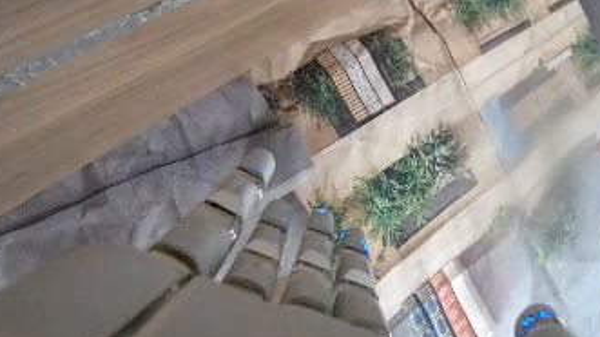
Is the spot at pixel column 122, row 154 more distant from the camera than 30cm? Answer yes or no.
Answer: Yes.
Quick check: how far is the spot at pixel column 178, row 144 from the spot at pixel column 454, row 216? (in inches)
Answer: 17.8in.
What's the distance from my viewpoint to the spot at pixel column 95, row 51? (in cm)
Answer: 31.5cm.
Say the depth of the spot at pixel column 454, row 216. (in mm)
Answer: 674mm.
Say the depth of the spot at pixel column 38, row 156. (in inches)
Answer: 16.3in.
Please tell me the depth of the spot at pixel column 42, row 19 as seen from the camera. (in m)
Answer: 0.254m.
